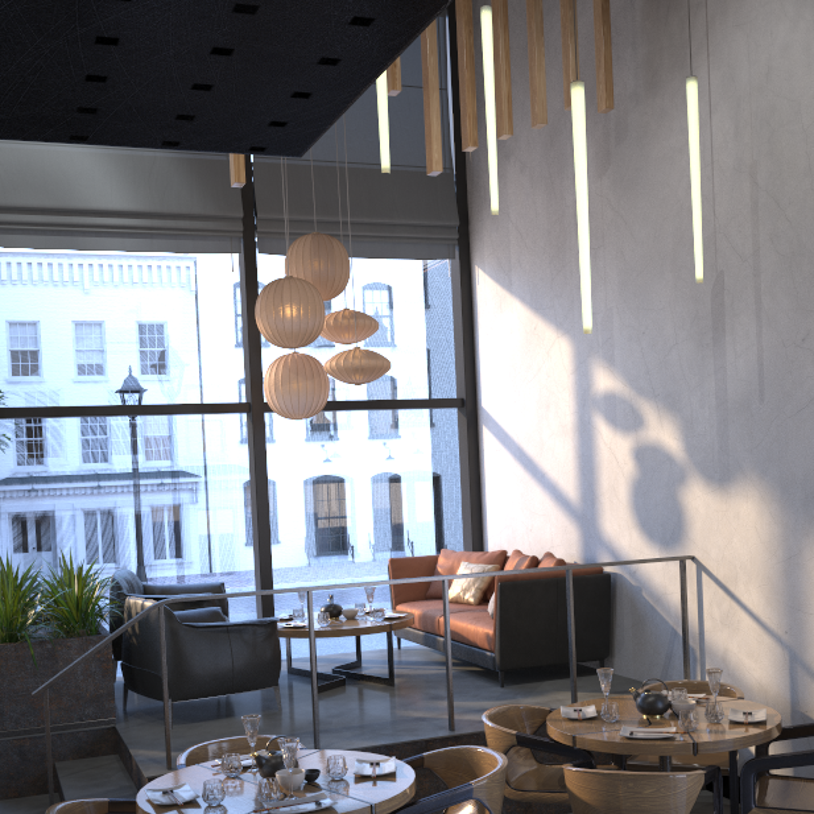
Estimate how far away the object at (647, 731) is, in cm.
516.2
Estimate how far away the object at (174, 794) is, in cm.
447.4
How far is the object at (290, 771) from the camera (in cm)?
441.2
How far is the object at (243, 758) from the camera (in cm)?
499.3
